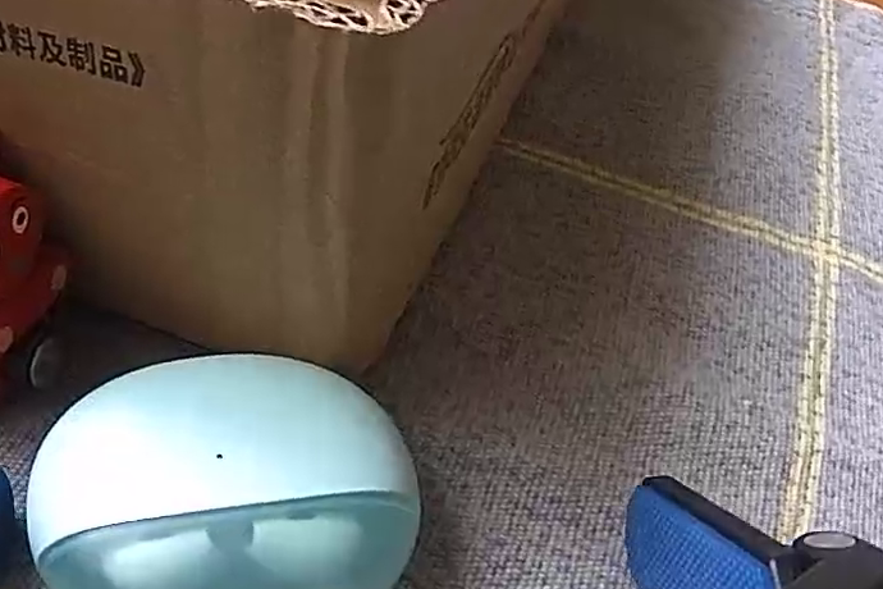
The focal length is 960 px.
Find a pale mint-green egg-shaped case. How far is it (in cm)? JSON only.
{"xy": [223, 514], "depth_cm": 11.3}
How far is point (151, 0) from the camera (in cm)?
12.4
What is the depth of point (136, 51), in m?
0.131
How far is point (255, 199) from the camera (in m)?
0.141
